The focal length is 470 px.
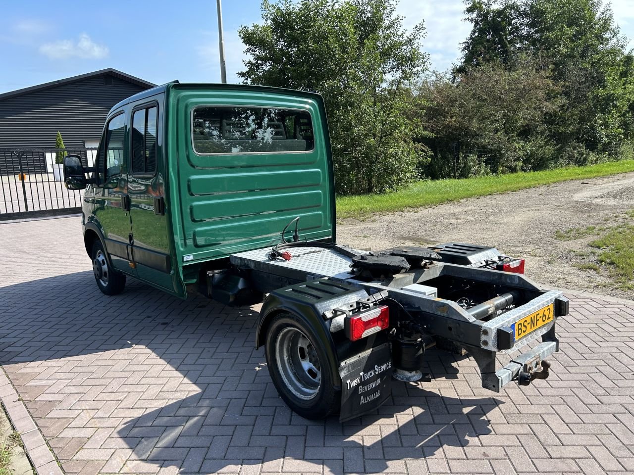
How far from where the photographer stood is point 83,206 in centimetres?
672

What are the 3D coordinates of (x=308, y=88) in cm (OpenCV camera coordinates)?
(-28, -506, 1594)

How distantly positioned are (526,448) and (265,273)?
100 inches

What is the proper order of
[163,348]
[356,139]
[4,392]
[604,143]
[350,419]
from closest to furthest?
1. [350,419]
2. [4,392]
3. [163,348]
4. [356,139]
5. [604,143]

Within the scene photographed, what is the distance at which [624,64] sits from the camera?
32.3m

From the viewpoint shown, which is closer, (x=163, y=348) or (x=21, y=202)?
(x=163, y=348)

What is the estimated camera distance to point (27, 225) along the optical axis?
13.8 meters

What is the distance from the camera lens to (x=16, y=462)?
9.93 feet

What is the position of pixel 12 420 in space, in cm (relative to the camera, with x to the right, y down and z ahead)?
(-228, 137, 351)

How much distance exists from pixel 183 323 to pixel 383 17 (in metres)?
15.0

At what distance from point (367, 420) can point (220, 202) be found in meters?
2.54

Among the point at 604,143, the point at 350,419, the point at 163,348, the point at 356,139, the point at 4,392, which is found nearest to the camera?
the point at 350,419

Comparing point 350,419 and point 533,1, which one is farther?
point 533,1

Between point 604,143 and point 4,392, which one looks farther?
point 604,143

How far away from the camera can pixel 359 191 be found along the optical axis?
17.3 metres

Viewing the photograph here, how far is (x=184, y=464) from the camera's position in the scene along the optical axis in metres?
2.92

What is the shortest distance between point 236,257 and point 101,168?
2.50 meters

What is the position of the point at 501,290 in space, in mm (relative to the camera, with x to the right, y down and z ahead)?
(1501, 434, 3838)

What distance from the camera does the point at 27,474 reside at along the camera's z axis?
9.53 feet

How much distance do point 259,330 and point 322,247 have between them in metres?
1.57

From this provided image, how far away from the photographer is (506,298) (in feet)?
11.6

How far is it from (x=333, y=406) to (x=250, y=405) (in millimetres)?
786

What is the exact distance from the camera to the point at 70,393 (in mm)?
3918
